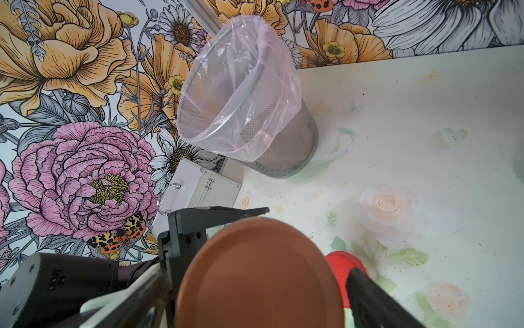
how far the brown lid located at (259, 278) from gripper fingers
0.3 inches
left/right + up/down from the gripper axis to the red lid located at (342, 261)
Right by 4.9 inches, down by 5.7 inches
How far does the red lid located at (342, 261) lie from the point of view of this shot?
10.7 inches
